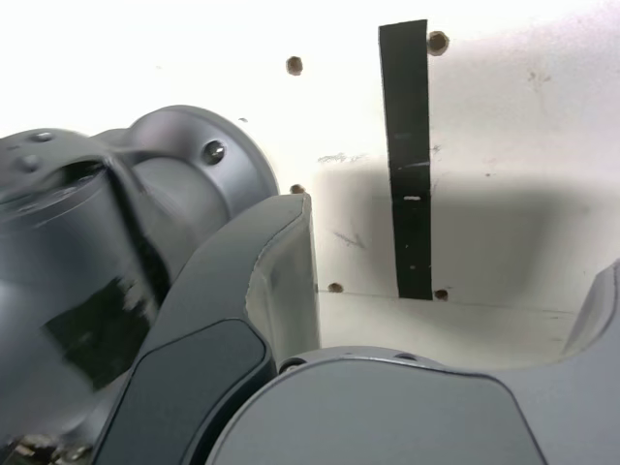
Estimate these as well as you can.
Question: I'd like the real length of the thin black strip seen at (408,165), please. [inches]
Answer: 5.8 inches

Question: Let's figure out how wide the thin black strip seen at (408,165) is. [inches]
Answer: 0.8 inches

